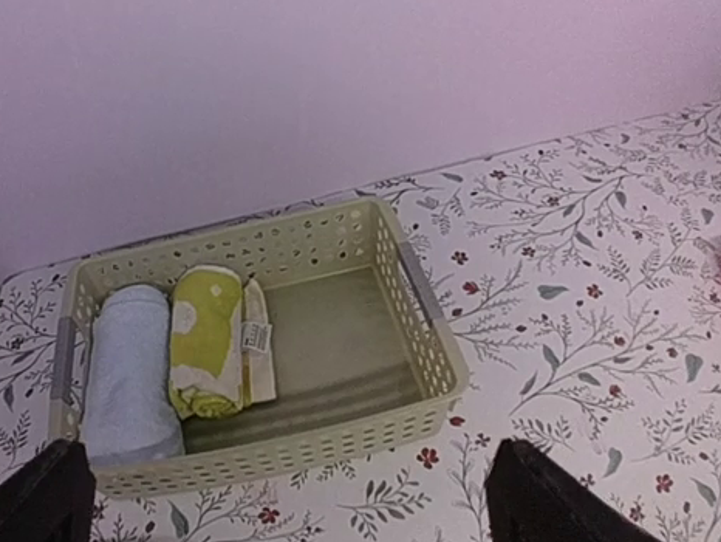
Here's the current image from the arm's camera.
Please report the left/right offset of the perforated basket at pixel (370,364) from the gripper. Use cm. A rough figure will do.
7 to the right
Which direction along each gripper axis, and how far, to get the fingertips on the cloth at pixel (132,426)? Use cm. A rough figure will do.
11 to the left; 21 down; 18 forward
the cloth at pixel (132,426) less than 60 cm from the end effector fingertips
Yep
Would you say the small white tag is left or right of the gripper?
left
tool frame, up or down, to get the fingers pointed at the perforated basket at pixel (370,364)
down
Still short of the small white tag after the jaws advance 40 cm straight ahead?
Nope
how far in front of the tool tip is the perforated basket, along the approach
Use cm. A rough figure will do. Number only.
27
